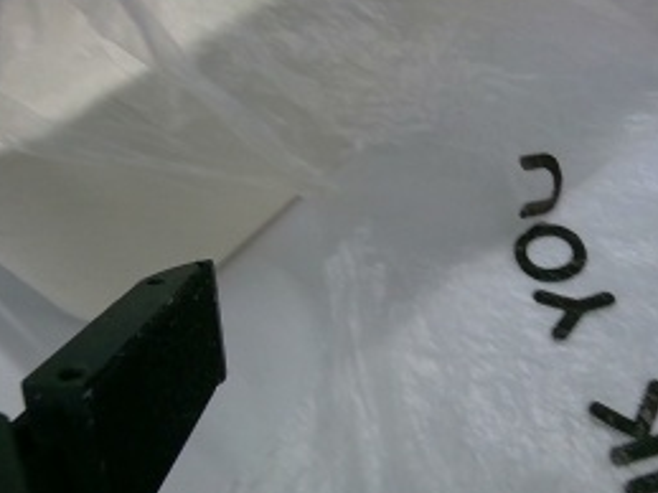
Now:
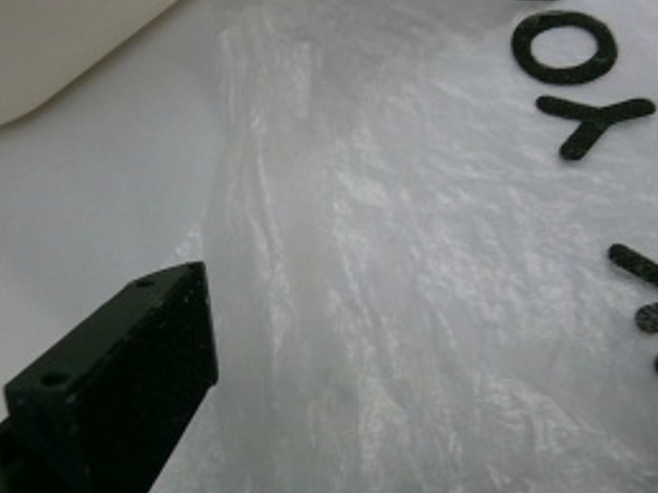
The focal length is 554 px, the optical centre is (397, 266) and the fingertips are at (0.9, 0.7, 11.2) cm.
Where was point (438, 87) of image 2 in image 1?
[467, 285]
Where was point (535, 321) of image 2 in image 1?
[543, 458]
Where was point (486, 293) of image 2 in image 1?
[508, 439]
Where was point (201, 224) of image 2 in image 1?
[314, 393]
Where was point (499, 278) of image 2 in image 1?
[516, 427]
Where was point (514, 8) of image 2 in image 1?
[518, 224]
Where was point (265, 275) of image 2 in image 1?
[365, 434]
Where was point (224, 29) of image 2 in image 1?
[329, 256]
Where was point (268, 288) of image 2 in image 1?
[367, 444]
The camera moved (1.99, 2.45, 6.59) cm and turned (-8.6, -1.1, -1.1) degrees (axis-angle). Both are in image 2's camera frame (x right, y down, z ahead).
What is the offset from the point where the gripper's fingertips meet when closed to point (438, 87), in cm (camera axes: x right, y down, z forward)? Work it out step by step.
Same point in image 1: (467, 285)
Lens distortion: small
With the camera's turn undone = (467, 285) rotated by (8.6, 1.1, 1.1) degrees = (479, 203)
Parallax in y = 203 - 87 = 116 px
Pixels from centre = 203 - 266 = -63 px
Depth = (focal length * move down - pixels from centre * move ahead) / parallax = (554 * 2.45 - (-63) * 6.59) / 116 = (1357.3 - (-415.17)) / 116 = 1772.47 / 116 = 15.3 cm
Right of the camera = (x - centre x) * depth / focal length = (438 - 397) * 15.3 / 554 = 1.1 cm
Down from the camera = (y - centre y) * depth / focal length = (87 - 266) * 15.3 / 554 = -4.9 cm
Offset = (right, down, depth) - fingertips = (1.1, -4.9, 15.3) - (0.9, 0.7, 11.2) = (0.2, -5.6, 4.1) cm
Between the fingers? no
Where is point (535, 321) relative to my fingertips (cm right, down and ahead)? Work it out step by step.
Same point in image 1: (543, 458)
Lens distortion: small
With the camera's turn undone = (543, 458) rotated by (8.6, 1.1, 1.1) degrees = (546, 372)
Parallax in y = 372 - 321 = 51 px
Pixels from centre = 372 - 266 = 106 px
Depth = (focal length * move down - pixels from centre * move ahead) / parallax = (554 * 2.45 - 106 * 6.59) / 51 = (1357.3 - 698.54) / 51 = 658.76 / 51 = 12.9 cm
Right of the camera = (x - centre x) * depth / focal length = (535 - 397) * 12.9 / 554 = 3.2 cm
Down from the camera = (y - centre y) * depth / focal length = (321 - 266) * 12.9 / 554 = 1.3 cm
Offset = (right, down, depth) - fingertips = (3.2, 1.3, 12.9) - (0.9, 0.7, 11.2) = (2.3, 0.6, 1.7) cm
Between the fingers? maybe
